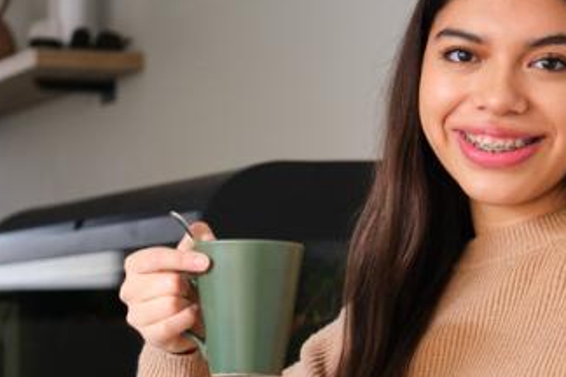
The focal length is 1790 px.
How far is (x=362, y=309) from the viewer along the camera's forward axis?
5.06ft

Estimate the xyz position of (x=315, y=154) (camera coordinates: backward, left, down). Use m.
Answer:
(-2.93, -0.05, -0.06)

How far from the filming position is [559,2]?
1.49 m

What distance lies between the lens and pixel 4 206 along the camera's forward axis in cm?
444

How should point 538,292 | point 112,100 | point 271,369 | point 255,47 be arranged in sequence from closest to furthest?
point 271,369
point 538,292
point 255,47
point 112,100

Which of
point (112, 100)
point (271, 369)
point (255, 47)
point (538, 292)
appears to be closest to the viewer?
point (271, 369)

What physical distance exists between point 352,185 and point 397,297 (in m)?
0.75

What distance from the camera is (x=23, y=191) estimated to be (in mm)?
4320

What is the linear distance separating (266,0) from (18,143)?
139 centimetres

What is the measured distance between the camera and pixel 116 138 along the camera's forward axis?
3769mm

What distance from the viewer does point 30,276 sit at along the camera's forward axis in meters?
2.77

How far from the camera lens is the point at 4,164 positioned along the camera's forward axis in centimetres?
445

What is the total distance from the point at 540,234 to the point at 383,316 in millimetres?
150

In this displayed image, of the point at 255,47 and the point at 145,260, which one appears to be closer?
the point at 145,260

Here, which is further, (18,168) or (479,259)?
(18,168)

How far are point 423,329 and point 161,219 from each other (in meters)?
0.85

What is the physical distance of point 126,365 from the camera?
242 centimetres

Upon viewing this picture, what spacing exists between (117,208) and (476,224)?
3.32ft

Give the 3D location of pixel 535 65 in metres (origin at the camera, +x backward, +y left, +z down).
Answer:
(-1.49, -0.21, -0.10)

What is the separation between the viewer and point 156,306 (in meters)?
1.30

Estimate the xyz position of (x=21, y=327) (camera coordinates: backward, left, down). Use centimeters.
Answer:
(-283, 41, 22)

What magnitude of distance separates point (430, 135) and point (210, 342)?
413 mm

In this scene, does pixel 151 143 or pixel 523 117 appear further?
pixel 151 143
